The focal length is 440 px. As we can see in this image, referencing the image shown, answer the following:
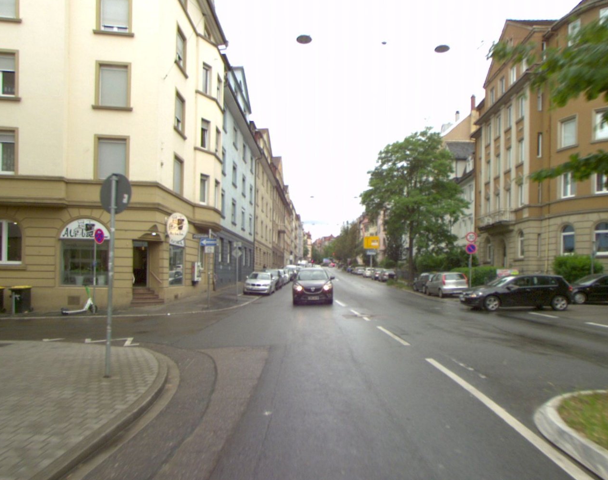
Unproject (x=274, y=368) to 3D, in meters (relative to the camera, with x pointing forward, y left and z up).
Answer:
(7.55, 0.53, -2.27)

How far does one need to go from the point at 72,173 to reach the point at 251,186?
25612 mm

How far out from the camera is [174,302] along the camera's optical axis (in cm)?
2047

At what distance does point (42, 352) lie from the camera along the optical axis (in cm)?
960

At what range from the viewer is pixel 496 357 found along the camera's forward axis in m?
8.34

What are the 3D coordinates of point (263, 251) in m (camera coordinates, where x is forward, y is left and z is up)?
(53.06, 4.89, -1.61)

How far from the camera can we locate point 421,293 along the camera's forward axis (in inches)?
1183

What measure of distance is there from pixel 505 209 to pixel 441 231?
4.83 metres

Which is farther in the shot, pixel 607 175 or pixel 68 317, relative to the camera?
pixel 68 317

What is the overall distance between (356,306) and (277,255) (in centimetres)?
5292

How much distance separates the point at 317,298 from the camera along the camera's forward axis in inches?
770

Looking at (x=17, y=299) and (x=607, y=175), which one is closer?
(x=607, y=175)

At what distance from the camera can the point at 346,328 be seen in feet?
40.2

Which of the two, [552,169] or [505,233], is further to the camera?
[505,233]

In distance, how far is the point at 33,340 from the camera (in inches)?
447

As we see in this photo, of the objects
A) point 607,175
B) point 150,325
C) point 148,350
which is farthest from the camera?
point 150,325

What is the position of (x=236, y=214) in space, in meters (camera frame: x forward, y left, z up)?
(36.44, 5.59, 2.01)

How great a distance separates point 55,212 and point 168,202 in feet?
14.9

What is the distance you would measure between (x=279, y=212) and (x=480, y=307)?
56208 mm

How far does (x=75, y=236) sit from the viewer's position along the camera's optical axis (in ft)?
60.1

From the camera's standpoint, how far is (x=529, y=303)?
16645mm

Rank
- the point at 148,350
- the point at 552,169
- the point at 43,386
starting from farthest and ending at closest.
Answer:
1. the point at 552,169
2. the point at 148,350
3. the point at 43,386

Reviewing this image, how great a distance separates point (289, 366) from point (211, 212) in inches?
736
